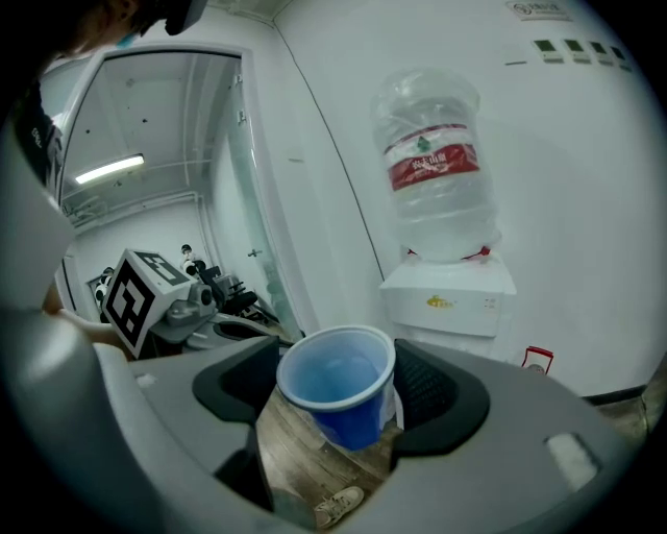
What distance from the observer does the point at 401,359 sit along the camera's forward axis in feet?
0.230

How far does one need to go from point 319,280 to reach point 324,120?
0.789 m

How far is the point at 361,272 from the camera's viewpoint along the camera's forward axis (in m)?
0.755

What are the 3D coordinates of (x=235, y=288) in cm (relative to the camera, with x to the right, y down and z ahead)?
(-154.1, 36.5, 217.7)

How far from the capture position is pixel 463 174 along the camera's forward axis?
0.703ft

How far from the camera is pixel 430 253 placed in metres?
0.343

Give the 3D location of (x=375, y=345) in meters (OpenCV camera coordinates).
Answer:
(0.024, 0.048, 0.086)

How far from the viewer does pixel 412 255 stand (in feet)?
1.406

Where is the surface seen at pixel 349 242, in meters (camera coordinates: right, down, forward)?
(0.069, -0.106, 0.741)

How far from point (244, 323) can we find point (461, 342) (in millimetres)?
444

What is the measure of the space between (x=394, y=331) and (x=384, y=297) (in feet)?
0.340

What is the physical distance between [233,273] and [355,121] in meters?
3.406

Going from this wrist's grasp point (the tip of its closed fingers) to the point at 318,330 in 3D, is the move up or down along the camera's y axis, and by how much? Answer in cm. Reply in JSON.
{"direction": "down", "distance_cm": 29.5}

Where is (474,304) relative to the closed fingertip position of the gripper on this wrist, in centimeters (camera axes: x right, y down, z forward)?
(26.6, 2.0, 12.5)

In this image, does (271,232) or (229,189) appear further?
(229,189)

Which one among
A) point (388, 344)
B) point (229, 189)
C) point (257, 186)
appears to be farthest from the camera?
point (229, 189)

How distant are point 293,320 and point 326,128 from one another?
0.972 metres

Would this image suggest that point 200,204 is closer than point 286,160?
No

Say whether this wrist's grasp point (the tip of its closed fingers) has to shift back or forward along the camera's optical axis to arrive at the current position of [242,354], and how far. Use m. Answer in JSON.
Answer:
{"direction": "back", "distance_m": 0.048}

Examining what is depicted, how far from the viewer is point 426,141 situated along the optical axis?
0.223 meters

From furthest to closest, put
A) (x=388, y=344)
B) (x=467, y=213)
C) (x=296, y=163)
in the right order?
(x=296, y=163) > (x=467, y=213) > (x=388, y=344)

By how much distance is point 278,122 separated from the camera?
2.072 ft

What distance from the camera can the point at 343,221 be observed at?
726 mm

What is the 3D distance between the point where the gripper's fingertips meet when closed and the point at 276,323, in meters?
2.200

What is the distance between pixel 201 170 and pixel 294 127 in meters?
3.670

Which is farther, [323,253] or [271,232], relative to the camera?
[323,253]

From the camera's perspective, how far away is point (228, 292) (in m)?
2.018
